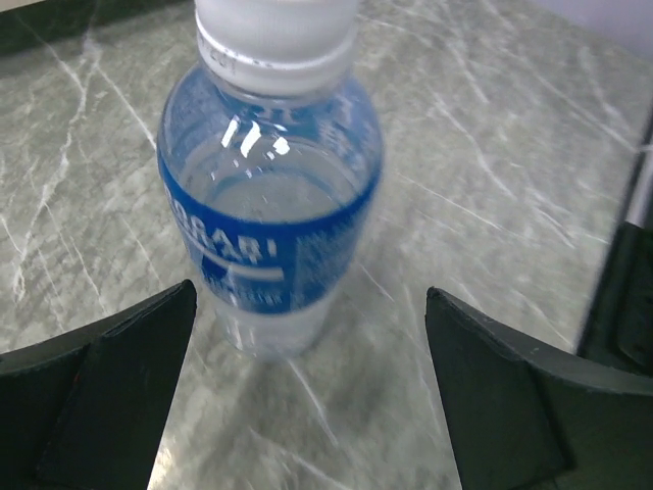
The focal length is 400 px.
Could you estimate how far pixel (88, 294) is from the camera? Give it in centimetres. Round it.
About 24 centimetres.
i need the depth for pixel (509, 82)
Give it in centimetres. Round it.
It's roughly 38 centimetres from the lens.
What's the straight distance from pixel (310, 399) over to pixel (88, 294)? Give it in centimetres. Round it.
Estimated: 15 centimetres.
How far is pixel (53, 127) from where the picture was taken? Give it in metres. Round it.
Estimated at 0.28 metres.
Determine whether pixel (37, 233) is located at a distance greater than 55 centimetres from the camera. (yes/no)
No.
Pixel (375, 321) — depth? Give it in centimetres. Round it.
Roughly 26 centimetres from the viewpoint.
